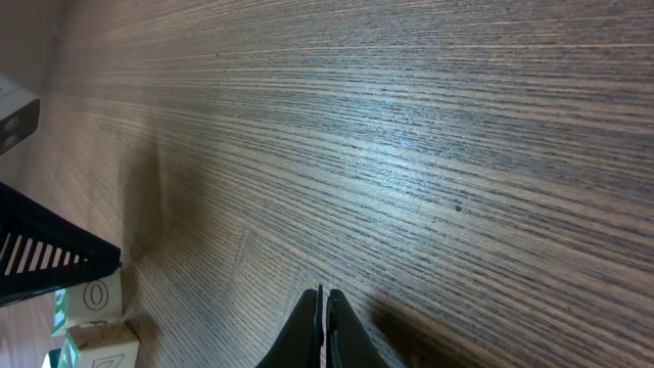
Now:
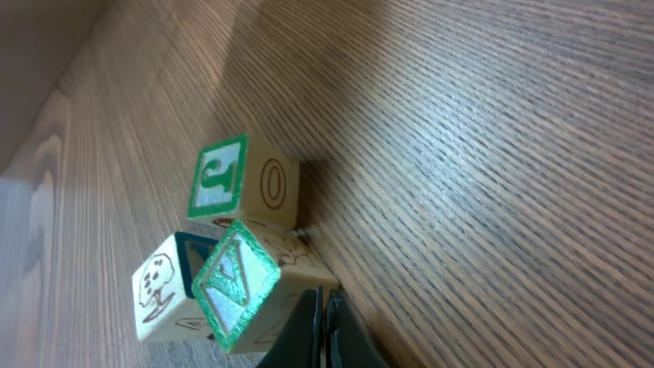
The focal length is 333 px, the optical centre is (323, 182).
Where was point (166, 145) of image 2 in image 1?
hidden
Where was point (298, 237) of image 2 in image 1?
[125, 319]
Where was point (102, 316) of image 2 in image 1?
out of view
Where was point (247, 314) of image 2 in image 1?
out of view
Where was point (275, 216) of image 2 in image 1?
[102, 313]
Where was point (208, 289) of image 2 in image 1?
out of view
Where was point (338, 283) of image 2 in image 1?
[139, 338]
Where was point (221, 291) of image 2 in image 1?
out of view
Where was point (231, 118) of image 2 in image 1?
hidden
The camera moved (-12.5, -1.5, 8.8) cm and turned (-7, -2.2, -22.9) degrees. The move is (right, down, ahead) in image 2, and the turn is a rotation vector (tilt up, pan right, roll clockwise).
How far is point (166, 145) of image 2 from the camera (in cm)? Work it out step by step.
In image 1: hidden, so can't triangulate
Depth by eye ~ 21.9 cm
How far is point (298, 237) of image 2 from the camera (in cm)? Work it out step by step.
In image 1: (125, 319)
Lens distortion: small
Without the rotation = (125, 319) rotated by (7, 2.2, 22.9) degrees = (119, 192)
Shift in x = 119 - 298 = -179 px
Pixels from centre = 119 - 323 = -204 px
Depth = (focal length * move right - pixels from centre * move ahead) / shift = (333 * (-12.5) - (-204) * 8.8) / (-179) = (-4162.5 - (-1795.2)) / (-179) = -2367.3 / (-179) = 13.2 cm
